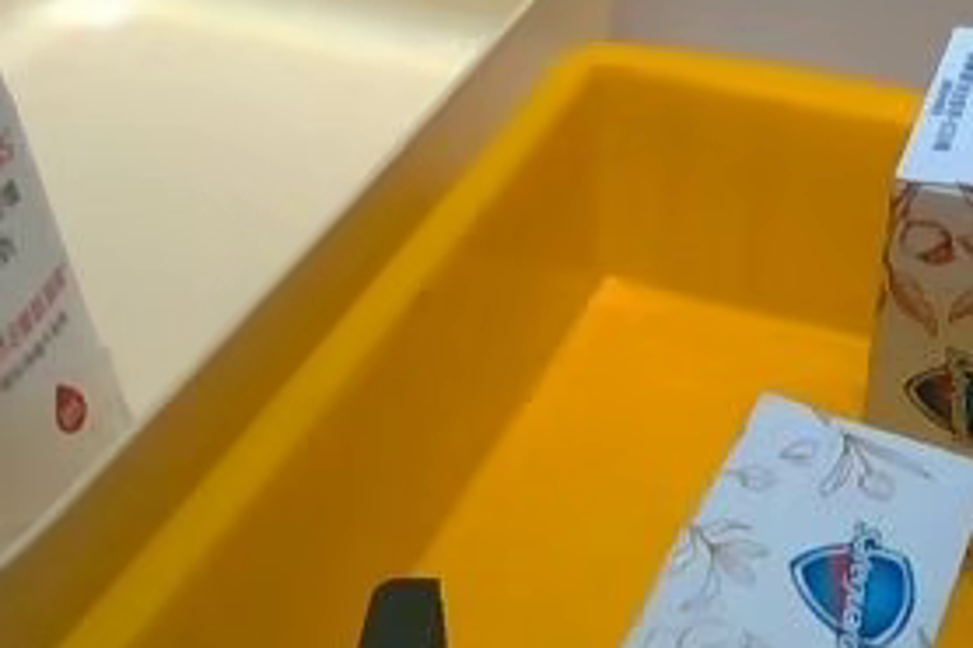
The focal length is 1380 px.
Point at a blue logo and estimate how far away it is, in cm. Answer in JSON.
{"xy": [859, 583], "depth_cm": 17.7}
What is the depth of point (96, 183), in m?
0.429
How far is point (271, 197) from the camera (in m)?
0.423
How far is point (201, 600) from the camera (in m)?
0.226
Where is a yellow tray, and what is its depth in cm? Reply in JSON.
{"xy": [516, 415], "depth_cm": 34.2}
